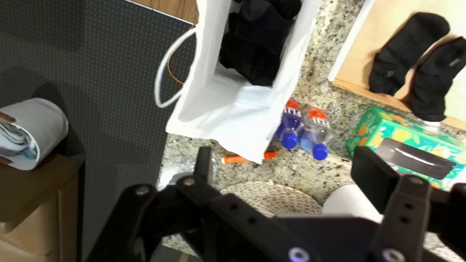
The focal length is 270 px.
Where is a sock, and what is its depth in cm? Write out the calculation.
Position in the image: (426, 27)
Edge pixels: (390, 40), (416, 62)
Apparent size = √((416 − 390)² + (62 − 40)²) = 34 px
Real size ≈ 7.6 cm
Depth = focal length × real size / apparent size = 270 × 7.6 / 34 = 60.4 cm
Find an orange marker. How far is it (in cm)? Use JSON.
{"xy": [232, 159], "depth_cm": 62.5}
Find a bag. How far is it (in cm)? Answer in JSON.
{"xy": [227, 111], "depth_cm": 48.9}
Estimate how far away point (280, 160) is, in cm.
62.9
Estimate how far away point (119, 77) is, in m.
1.626
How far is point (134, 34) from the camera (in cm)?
149.2
